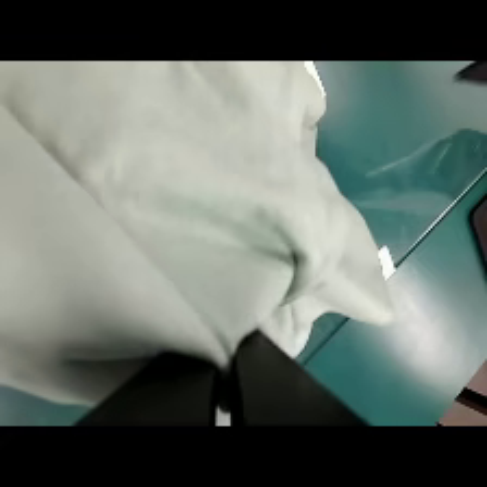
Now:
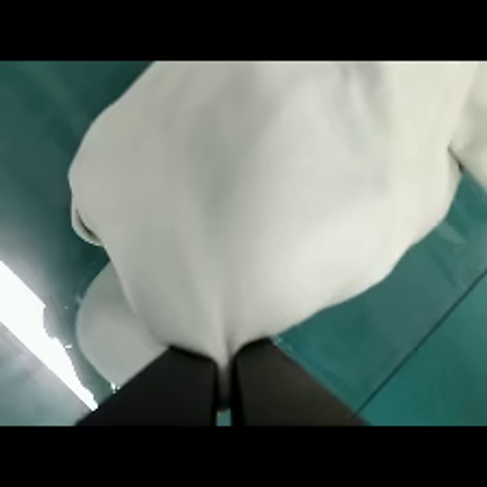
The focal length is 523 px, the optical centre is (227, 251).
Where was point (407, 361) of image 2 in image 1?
[313, 362]
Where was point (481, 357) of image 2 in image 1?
[381, 359]
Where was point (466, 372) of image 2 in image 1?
[366, 375]
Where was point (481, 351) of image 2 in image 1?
[382, 352]
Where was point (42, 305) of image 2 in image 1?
out of view
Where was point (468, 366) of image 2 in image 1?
[369, 368]
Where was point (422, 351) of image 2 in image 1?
[330, 350]
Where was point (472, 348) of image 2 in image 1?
[375, 349]
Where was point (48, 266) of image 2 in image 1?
out of view
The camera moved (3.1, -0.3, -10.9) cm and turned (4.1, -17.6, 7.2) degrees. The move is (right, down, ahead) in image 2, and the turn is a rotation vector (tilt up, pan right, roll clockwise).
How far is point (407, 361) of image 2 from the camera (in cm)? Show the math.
In image 1: (313, 362)
Lens distortion: small
Without the rotation = (313, 362) rotated by (-4.1, 17.6, -7.2) degrees = (514, 393)
Parallax in x = 514 - 407 = 107 px
Pixels from centre = 514 - 227 = 287 px
Depth = (focal length * move right - pixels from centre * move ahead) / parallax = (523 * 3.1 - 287 * (-10.9)) / 107 = (1621.3 - (-3128.3)) / 107 = 4749.6 / 107 = 44.4 cm
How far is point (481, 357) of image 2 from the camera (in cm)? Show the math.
In image 1: (381, 359)
Lens distortion: small
Without the rotation = (381, 359) rotated by (-4.1, 17.6, -7.2) degrees = (603, 385)
Parallax in x = 603 - 481 = 122 px
Pixels from centre = 603 - 227 = 376 px
Depth = (focal length * move right - pixels from centre * move ahead) / parallax = (523 * 3.1 - 376 * (-10.9)) / 122 = (1621.3 - (-4098.4)) / 122 = 5719.7 / 122 = 46.9 cm
